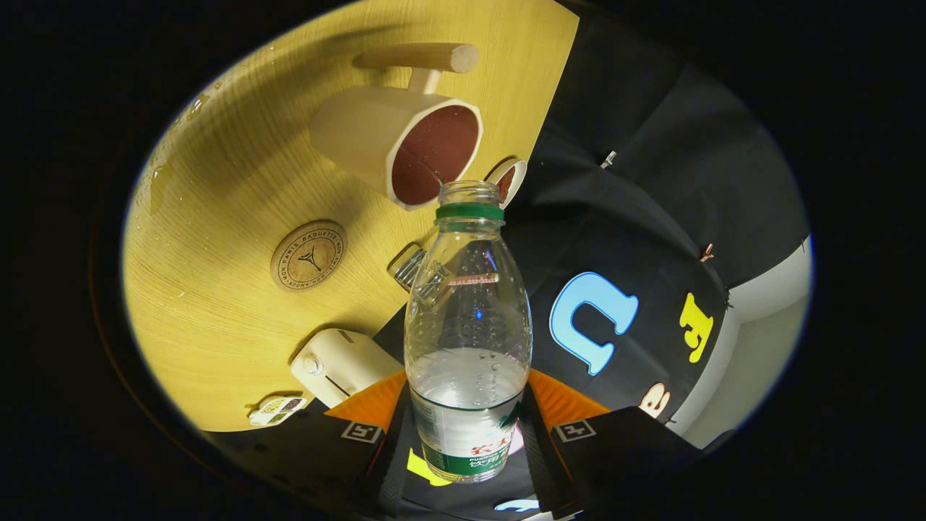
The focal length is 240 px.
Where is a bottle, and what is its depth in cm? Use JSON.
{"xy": [467, 313], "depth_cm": 9.4}
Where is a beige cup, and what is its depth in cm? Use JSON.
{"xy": [400, 134], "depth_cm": 10.0}
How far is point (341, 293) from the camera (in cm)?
31.4
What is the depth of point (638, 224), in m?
0.812
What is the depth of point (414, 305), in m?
0.103
